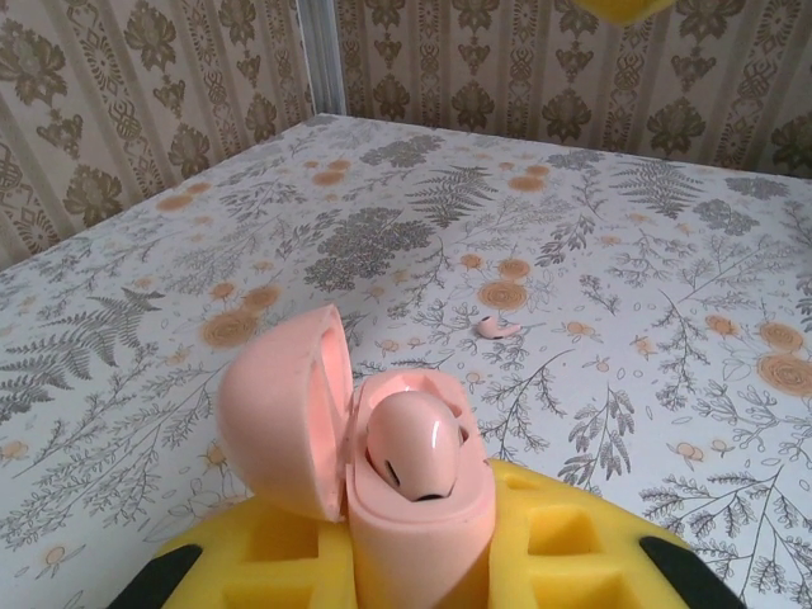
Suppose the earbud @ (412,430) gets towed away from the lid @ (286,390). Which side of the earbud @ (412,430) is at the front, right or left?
right

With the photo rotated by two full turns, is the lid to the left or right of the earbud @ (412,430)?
left

